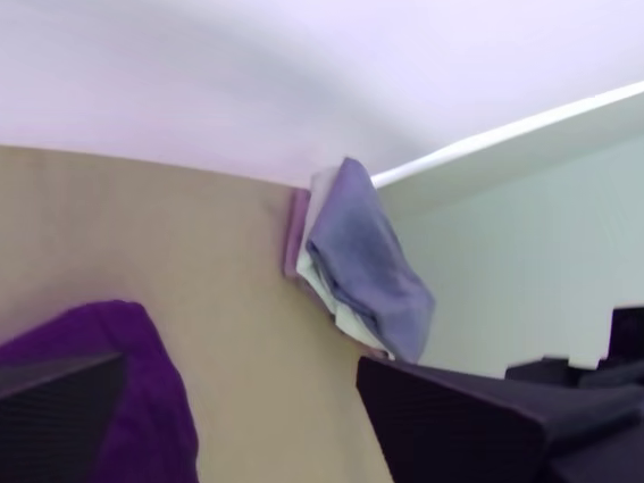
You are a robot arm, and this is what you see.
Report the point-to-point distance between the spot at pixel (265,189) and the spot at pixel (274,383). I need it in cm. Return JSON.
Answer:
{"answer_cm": 24.2}
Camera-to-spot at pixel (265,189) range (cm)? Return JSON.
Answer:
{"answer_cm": 49.9}
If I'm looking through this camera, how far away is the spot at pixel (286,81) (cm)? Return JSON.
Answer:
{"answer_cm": 45.3}
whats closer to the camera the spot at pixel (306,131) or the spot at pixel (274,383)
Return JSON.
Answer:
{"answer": "spot at pixel (274,383)"}
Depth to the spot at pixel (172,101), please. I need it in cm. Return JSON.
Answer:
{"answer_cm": 40.4}
